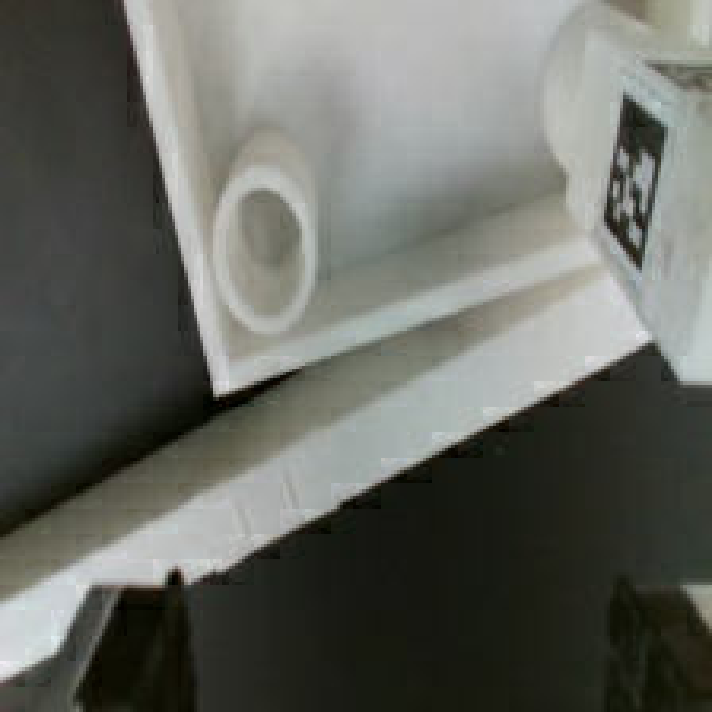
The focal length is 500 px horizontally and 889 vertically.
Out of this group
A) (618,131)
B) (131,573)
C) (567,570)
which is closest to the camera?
(618,131)

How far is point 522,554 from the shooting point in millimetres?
242

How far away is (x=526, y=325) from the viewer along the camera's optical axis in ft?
0.575

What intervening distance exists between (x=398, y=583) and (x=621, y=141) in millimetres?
153

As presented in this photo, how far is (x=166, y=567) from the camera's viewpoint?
194mm

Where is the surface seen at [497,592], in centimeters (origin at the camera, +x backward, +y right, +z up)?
(-24.8, 6.7, -6.7)

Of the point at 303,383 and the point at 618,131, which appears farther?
the point at 303,383

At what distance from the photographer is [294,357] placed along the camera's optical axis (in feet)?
0.562

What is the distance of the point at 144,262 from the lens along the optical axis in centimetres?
19.2

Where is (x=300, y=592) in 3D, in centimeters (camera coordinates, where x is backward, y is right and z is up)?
(-24.1, -2.9, -6.5)

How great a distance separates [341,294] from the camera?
18.1 cm

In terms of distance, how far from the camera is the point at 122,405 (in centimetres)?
20.8

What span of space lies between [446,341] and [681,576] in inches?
6.37

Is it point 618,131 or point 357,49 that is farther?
point 357,49

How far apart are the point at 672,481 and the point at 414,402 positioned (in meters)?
0.139

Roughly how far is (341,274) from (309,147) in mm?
29

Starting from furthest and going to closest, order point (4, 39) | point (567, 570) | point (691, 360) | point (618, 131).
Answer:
point (567, 570), point (4, 39), point (618, 131), point (691, 360)

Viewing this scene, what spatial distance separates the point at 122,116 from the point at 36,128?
0.030 m

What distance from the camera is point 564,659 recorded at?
0.263 m

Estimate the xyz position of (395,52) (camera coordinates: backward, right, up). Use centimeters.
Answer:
(-17.3, 1.2, 5.8)

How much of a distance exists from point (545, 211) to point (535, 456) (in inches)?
2.79

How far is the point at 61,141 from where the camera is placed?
178 millimetres

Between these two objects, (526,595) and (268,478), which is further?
(526,595)
